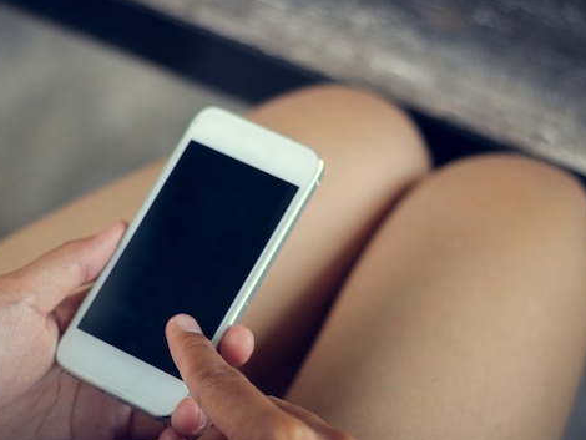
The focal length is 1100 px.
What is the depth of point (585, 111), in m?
0.553
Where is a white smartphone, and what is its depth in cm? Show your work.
Pixel: (190, 254)
Edges: (97, 387), (272, 132)
Apparent span = √((272 − 97)² + (387 − 132)²) = 309 px
Physical span ≈ 12.0 cm
Depth = focal length × physical span ÷ apparent span = 1100 × 12.0 ÷ 309 = 42.7 cm
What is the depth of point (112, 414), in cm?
43.3
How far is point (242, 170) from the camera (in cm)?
43.6
